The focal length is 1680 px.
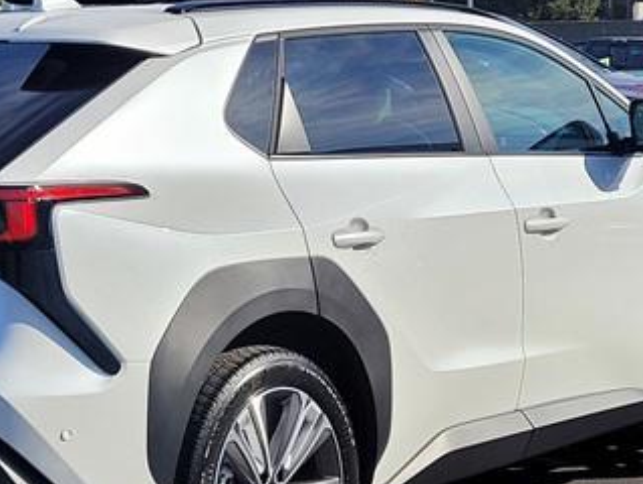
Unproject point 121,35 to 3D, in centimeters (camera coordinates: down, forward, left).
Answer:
(-55, 448, 53)

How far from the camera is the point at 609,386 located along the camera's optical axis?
5.76m

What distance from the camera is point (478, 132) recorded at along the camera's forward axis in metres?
5.37

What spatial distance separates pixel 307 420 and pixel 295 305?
326mm

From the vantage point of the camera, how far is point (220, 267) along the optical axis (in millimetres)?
4297

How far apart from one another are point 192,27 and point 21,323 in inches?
45.2

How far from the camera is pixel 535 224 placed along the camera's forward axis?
5.39 metres

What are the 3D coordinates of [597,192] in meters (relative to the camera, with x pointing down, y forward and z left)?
(-0.17, 5.73, -0.93)

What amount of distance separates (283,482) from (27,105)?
1221 millimetres

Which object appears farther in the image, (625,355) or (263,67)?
(625,355)

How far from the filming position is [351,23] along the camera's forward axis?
17.0 ft

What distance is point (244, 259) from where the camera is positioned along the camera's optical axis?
4.37 metres

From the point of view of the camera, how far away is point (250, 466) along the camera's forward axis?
174 inches

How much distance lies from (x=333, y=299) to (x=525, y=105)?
54.7 inches

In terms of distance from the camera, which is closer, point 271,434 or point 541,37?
point 271,434

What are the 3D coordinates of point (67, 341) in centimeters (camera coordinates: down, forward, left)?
(24, 396, 60)

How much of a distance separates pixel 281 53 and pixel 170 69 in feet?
1.63

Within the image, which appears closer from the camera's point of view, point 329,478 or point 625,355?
point 329,478

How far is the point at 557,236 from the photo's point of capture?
550 cm

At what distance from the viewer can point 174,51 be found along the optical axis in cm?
451

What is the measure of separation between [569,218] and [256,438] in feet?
5.28
